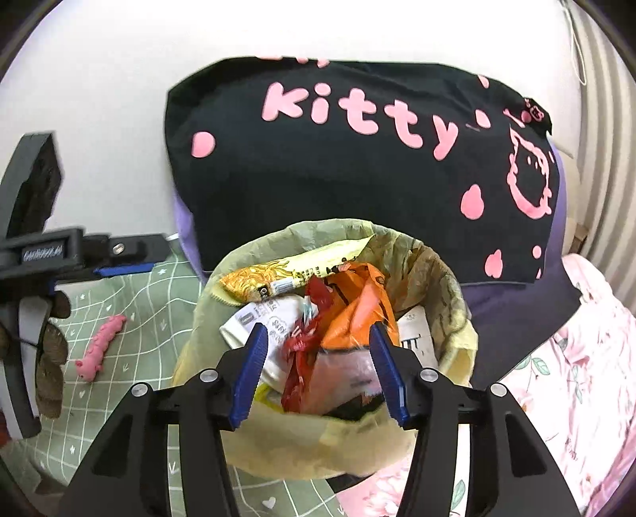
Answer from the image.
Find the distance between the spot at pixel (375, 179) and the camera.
11.1 inches.
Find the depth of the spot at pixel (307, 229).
10.2 inches.
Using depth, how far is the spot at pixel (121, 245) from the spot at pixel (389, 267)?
8.7 inches.
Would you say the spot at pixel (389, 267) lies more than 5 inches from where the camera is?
Yes.
